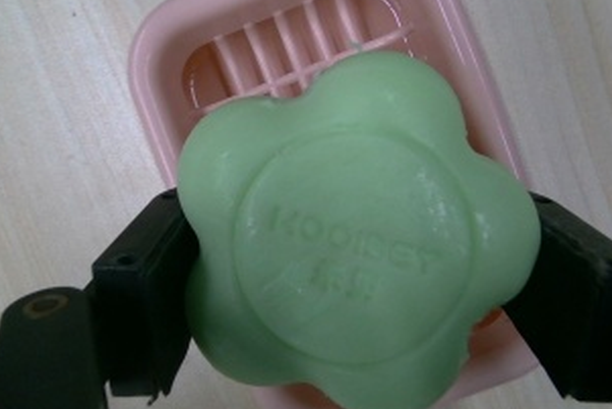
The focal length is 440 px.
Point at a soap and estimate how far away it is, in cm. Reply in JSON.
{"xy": [366, 224], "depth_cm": 6.8}
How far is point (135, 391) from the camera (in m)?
0.069
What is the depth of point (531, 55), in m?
0.136
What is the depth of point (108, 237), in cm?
14.5
